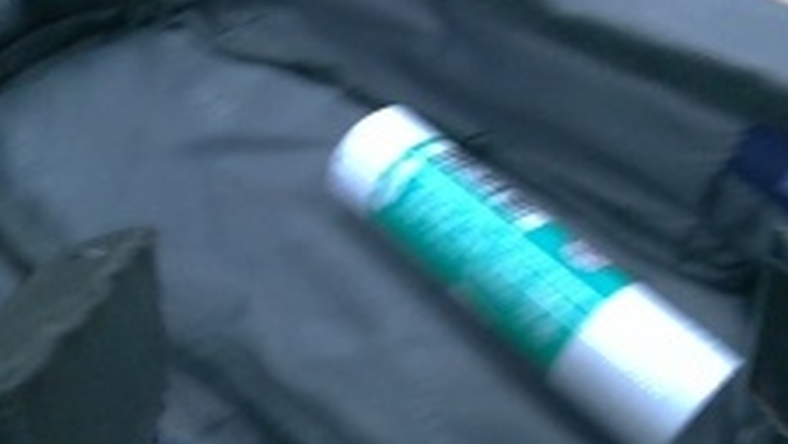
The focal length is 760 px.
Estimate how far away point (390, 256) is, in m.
0.186
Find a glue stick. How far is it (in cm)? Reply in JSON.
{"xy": [639, 365], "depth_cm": 14.6}
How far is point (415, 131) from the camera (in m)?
0.181
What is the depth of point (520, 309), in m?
0.161
